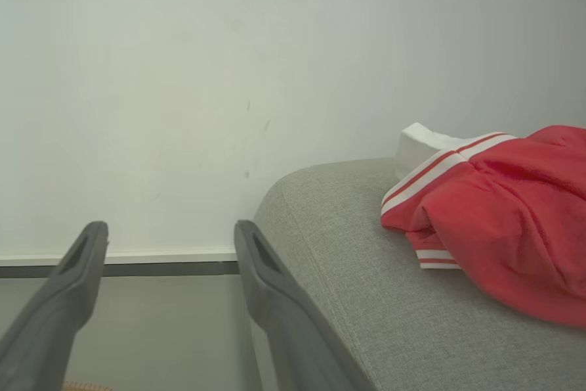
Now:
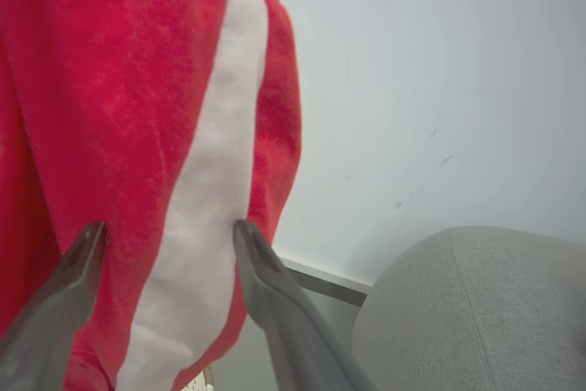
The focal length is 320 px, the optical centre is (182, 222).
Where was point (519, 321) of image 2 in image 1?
[334, 230]
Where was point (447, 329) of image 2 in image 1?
[290, 257]
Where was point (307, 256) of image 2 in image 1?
[193, 244]
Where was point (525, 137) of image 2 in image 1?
[315, 90]
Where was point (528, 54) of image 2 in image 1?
[292, 23]
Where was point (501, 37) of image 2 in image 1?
[267, 14]
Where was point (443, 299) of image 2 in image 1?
[283, 235]
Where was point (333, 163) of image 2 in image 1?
[181, 154]
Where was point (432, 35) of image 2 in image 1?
[216, 25]
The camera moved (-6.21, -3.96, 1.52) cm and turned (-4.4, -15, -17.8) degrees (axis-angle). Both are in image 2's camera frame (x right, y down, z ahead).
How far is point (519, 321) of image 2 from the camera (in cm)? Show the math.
In image 1: (334, 230)
Lens distortion: too large to triangulate
Depth ≈ 25.2 cm
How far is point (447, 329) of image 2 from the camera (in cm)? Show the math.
In image 1: (290, 257)
Lens distortion: too large to triangulate
Depth ≈ 28.7 cm
